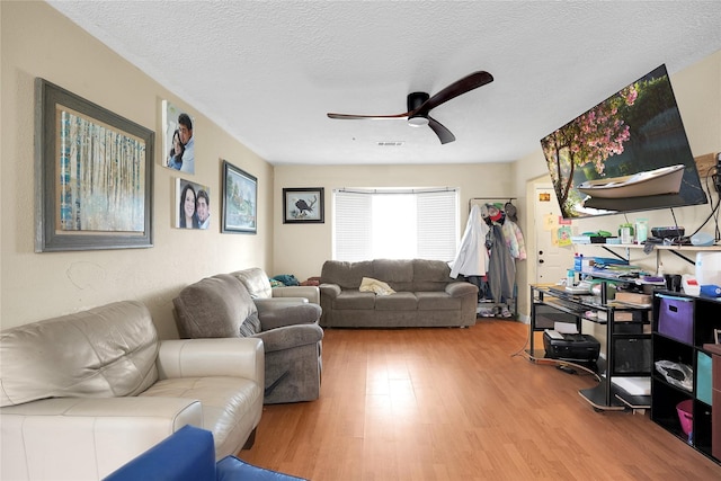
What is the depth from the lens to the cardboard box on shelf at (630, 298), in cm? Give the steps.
Edge pixels: (615, 296), (651, 300)
True span across the line of sight ≈ 27.0 cm
Apparent span = √((651 - 615)² + (300 - 296)²) = 36 px
Focal length ≈ 340 px
Distance = focal length × true span / apparent span = 340 × 27.0 / 36 = 255.0 cm
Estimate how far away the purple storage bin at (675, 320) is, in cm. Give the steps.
Edge pixels: (677, 296), (677, 341)
True span across the line of sight ≈ 28.3 cm
Apparent span = 341 - 296 = 45 px
Distance = focal length × true span / apparent span = 340 × 28.3 / 45 = 213.8 cm
